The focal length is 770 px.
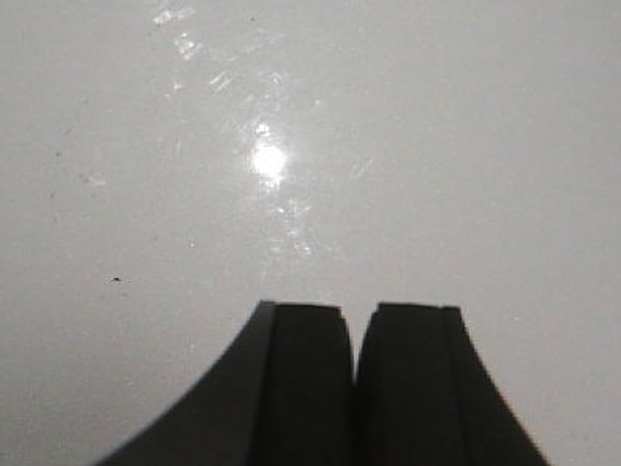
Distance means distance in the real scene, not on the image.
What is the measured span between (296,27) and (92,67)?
10.0 centimetres

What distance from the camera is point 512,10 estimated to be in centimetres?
36.3

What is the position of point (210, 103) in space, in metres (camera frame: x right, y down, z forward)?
(-0.046, -0.060, 0.361)

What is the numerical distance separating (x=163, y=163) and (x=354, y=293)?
107 millimetres

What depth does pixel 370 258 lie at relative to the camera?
1.052 ft

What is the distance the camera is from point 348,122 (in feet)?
1.143

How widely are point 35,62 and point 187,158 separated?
0.097m

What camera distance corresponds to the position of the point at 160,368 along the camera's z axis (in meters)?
0.313

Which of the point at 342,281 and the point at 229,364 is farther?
the point at 342,281

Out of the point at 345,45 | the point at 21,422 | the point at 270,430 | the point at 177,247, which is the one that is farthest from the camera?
the point at 345,45

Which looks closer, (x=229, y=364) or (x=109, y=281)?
(x=229, y=364)

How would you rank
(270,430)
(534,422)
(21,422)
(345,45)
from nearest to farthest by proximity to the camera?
(270,430)
(534,422)
(21,422)
(345,45)

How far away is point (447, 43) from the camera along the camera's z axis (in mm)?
359

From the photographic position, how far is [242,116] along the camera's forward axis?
356 millimetres

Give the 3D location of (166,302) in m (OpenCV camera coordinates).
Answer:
(-0.058, 0.028, 0.324)

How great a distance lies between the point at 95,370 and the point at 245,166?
0.342ft

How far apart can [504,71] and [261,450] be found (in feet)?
0.980

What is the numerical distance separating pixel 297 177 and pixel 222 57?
77mm

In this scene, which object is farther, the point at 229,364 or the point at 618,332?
the point at 618,332

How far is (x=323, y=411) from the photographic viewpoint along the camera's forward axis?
9.0cm

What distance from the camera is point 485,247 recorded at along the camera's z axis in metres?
0.316

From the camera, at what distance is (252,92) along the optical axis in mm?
361

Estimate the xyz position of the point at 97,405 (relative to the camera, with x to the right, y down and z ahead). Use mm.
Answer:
(-82, 66, 310)
